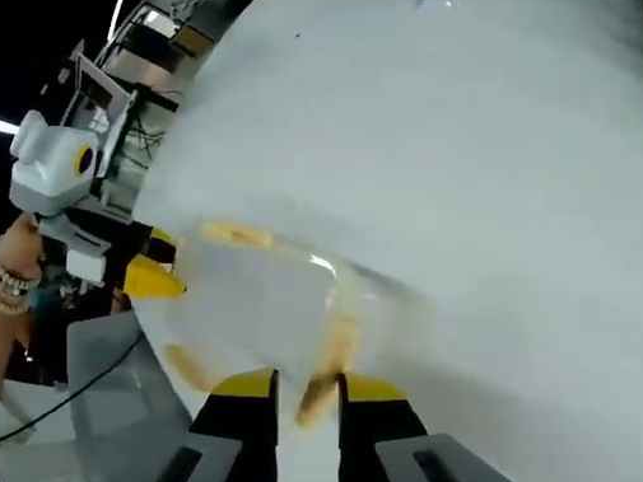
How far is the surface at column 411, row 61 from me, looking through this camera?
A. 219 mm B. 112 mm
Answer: A
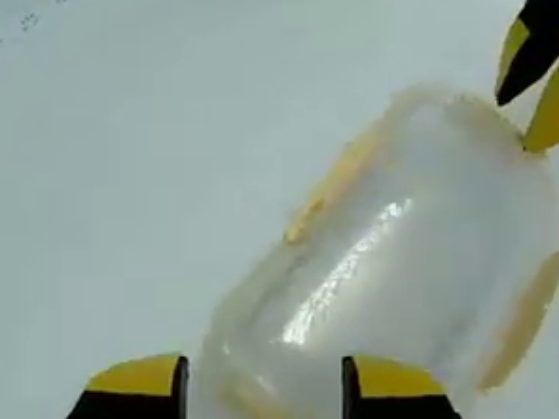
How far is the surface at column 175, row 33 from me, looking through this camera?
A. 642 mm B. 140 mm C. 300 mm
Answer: C
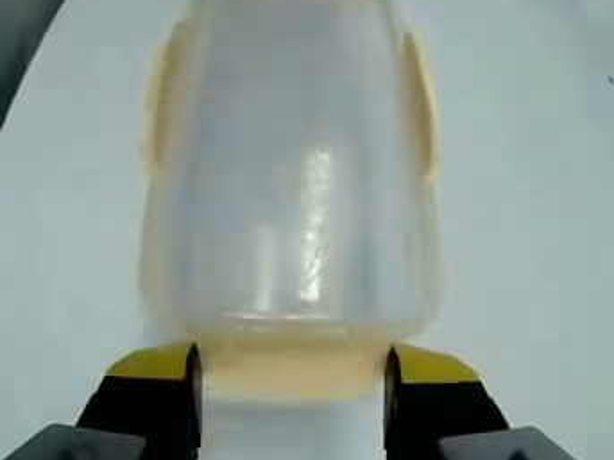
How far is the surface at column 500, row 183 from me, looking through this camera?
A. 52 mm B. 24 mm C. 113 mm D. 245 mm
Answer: D
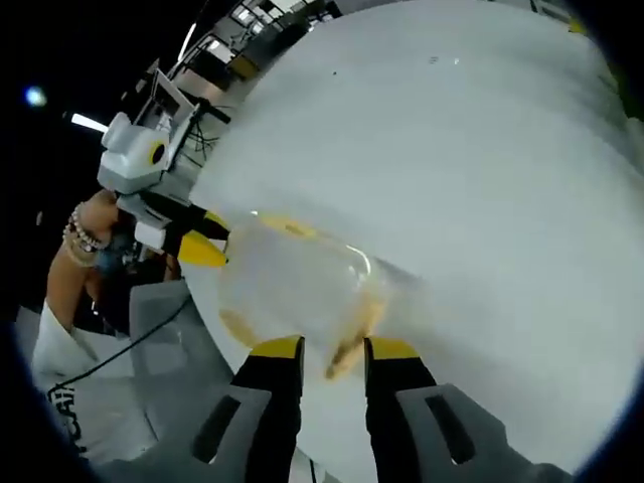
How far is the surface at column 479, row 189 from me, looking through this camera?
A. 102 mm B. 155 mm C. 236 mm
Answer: B
